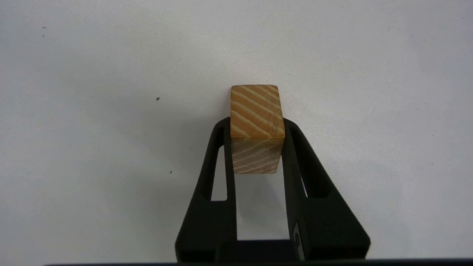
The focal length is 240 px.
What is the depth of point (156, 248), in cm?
13.9
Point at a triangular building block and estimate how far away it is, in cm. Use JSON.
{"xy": [257, 122], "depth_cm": 11.0}
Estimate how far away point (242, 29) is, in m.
0.126
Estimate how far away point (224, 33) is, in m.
0.126
